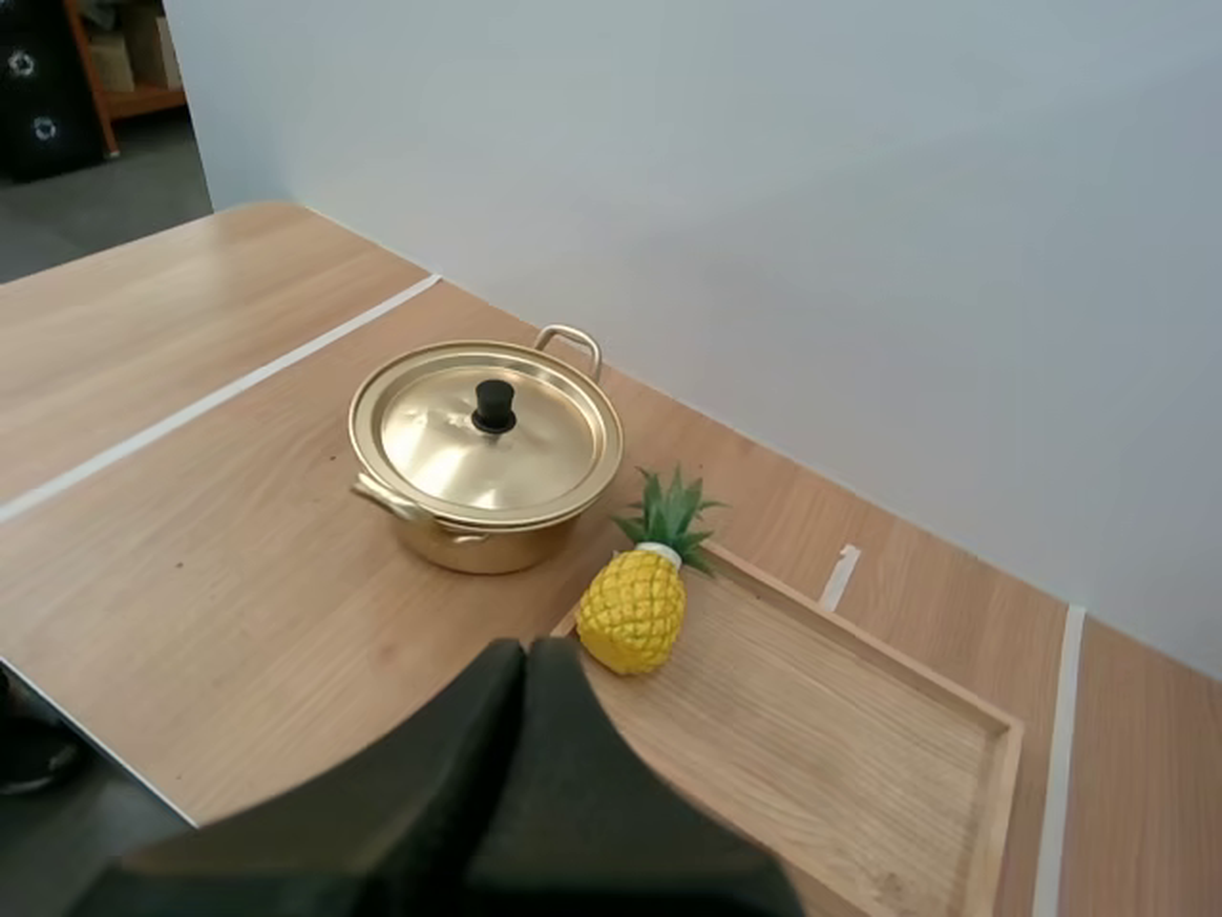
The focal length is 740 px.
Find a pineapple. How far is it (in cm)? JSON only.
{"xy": [631, 616], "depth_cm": 39.4}
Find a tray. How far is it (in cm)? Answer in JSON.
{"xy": [850, 759], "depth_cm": 41.7}
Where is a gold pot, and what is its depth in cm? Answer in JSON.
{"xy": [485, 440], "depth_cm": 45.3}
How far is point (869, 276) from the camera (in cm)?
49.6
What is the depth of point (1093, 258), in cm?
42.3
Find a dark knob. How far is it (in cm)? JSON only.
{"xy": [493, 392], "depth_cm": 45.1}
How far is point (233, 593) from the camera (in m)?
0.43
